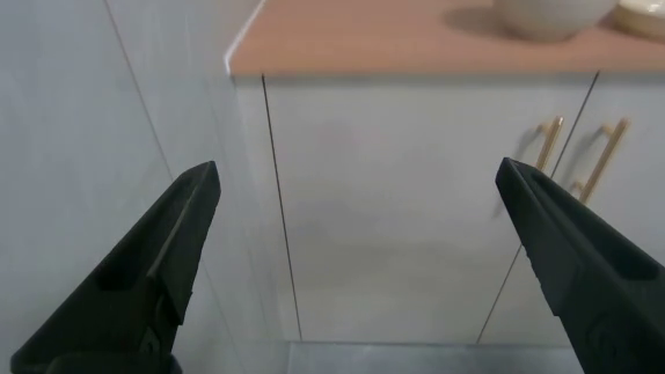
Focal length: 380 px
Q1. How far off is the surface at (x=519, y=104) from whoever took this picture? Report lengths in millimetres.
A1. roughly 459 millimetres

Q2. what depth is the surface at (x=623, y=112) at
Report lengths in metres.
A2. roughly 0.467 metres

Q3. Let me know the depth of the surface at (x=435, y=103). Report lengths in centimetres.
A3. roughly 45.9 centimetres

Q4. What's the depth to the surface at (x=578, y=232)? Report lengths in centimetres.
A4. roughly 9.0 centimetres

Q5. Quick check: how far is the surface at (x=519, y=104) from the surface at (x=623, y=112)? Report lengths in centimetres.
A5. roughly 13.8 centimetres

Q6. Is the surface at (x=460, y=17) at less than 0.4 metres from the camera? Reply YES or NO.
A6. NO

